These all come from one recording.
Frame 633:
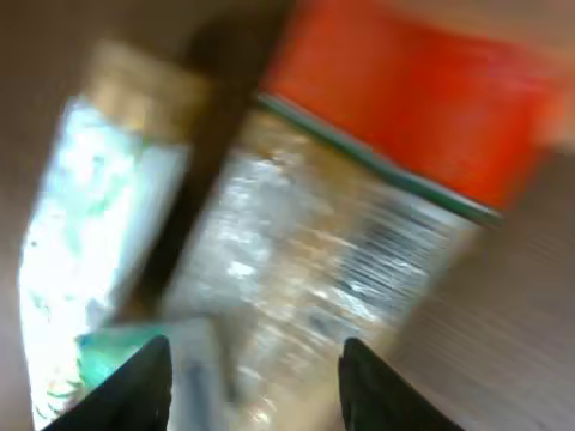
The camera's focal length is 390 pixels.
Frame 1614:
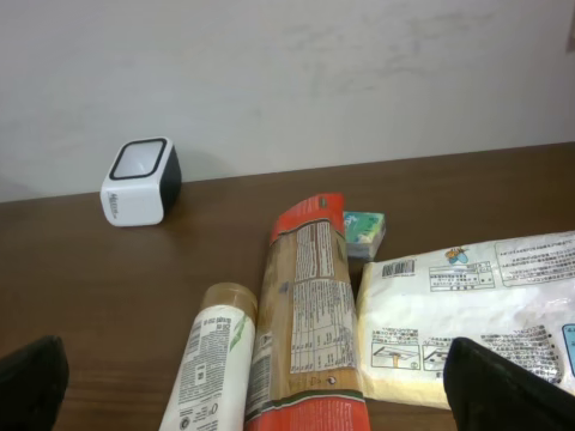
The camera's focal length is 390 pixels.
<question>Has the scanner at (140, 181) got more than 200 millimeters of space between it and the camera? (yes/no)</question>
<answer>yes</answer>
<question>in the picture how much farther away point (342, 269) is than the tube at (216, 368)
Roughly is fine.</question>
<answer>72 millimeters</answer>
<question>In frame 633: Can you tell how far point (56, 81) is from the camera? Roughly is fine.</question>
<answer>211 millimeters</answer>
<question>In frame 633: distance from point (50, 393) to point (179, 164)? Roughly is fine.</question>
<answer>147 millimeters</answer>
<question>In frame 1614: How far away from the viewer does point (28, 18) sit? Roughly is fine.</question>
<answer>527 millimeters</answer>
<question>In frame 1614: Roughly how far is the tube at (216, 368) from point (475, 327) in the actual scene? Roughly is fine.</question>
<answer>171 millimeters</answer>
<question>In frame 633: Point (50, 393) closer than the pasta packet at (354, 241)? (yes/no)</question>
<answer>no</answer>
